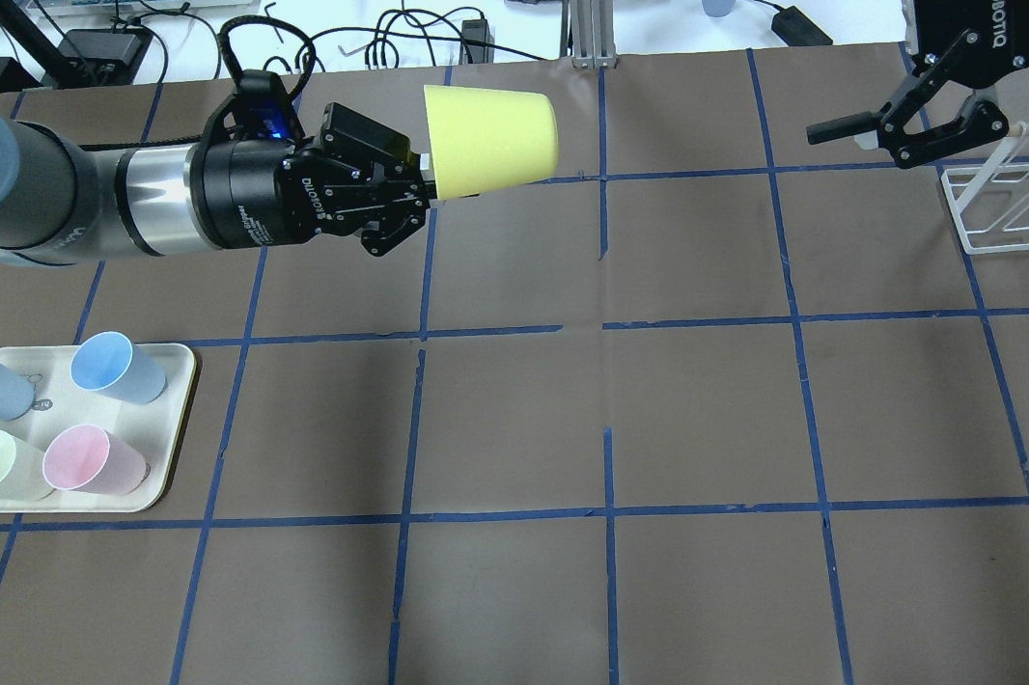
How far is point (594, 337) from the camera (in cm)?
87.8
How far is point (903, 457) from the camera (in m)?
0.80
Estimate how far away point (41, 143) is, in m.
0.40
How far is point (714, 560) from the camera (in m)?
0.76
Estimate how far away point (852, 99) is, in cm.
101.4
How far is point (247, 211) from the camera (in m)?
0.45
